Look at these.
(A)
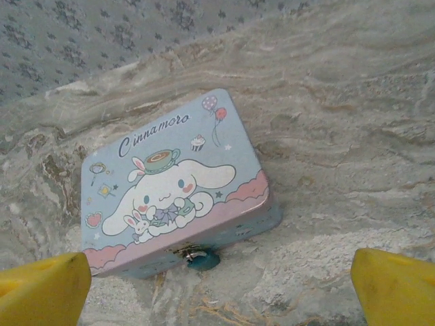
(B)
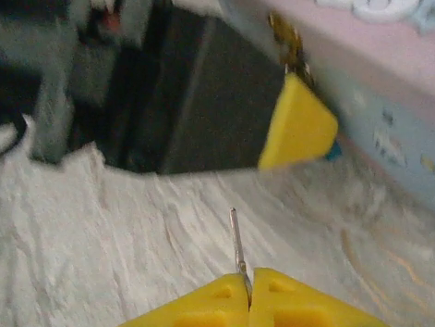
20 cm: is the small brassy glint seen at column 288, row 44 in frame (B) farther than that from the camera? Nope.
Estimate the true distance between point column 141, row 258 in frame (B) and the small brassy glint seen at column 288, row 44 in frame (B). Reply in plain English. The actual distance between point column 141, row 258 in frame (B) and the small brassy glint seen at column 288, row 44 in frame (B) is close to 19.7 cm.
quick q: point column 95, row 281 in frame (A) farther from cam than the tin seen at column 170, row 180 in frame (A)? Yep.
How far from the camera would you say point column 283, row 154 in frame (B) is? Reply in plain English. The distance between the camera and point column 283, row 154 in frame (B) comes out to 13.3 cm.
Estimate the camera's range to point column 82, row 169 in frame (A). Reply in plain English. Point column 82, row 169 in frame (A) sits 27.8 cm from the camera.
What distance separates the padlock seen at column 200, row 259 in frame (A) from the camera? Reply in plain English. The image puts the padlock seen at column 200, row 259 in frame (A) at a depth of 23.9 cm.
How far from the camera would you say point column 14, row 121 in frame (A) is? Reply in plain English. Seen from the camera, point column 14, row 121 in frame (A) lies at a depth of 53.4 cm.
